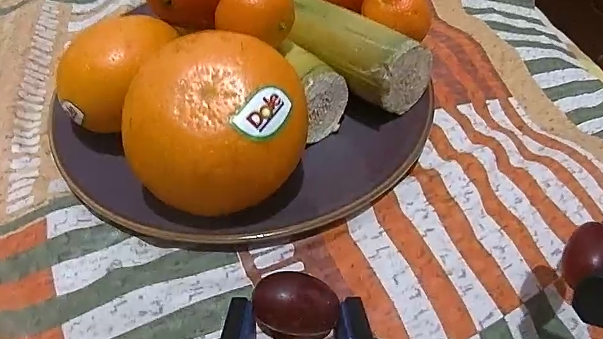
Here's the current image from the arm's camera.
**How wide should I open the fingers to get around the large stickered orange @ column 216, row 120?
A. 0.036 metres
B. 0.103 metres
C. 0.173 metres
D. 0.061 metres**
D

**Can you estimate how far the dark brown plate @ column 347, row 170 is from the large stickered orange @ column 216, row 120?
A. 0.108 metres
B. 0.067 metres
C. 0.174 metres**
B

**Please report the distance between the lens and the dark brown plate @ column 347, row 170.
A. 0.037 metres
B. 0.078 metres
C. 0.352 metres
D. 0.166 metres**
D

